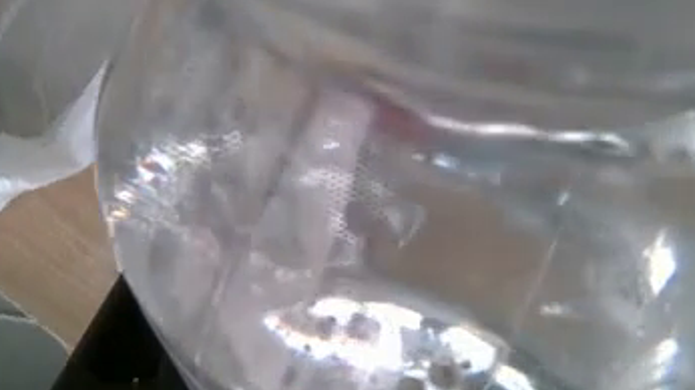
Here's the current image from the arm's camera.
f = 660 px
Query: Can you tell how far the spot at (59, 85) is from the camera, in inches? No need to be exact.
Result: 20 in
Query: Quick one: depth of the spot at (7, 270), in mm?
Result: 468 mm
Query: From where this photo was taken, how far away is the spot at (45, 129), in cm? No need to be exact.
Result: 50 cm
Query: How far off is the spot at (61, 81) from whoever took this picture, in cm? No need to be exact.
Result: 52 cm
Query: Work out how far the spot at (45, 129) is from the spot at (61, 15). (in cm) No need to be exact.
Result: 10 cm
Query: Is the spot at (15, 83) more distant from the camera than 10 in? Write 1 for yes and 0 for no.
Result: 1
